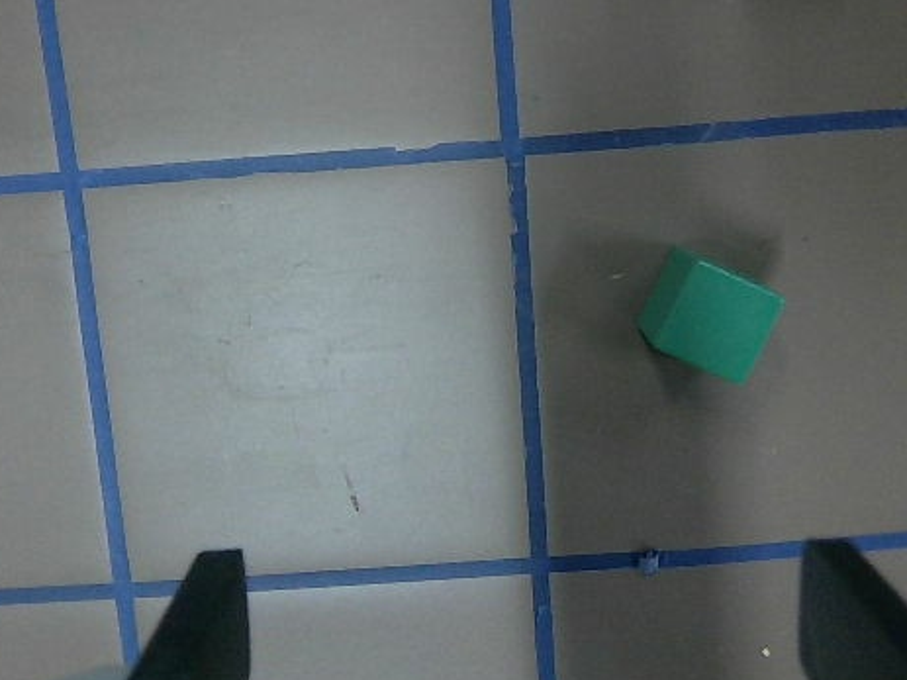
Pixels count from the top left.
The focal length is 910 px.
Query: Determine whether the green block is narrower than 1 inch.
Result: nope
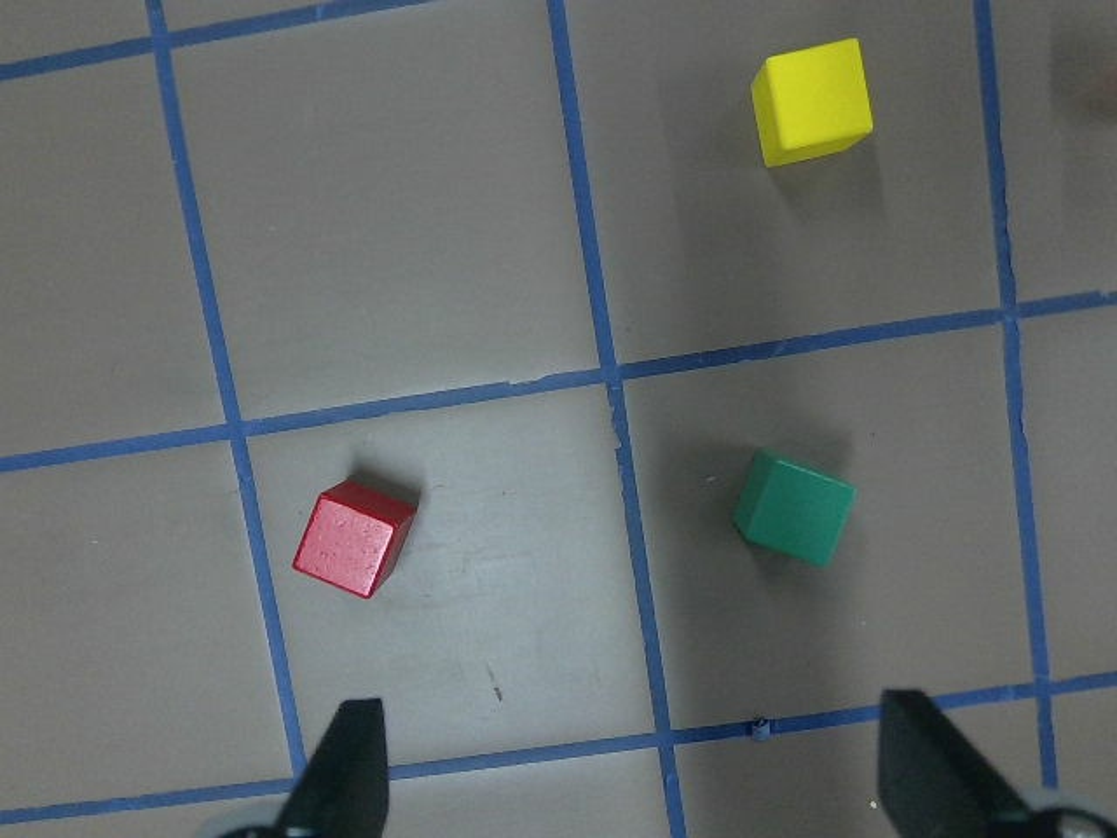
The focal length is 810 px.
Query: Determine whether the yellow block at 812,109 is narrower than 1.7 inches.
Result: nope
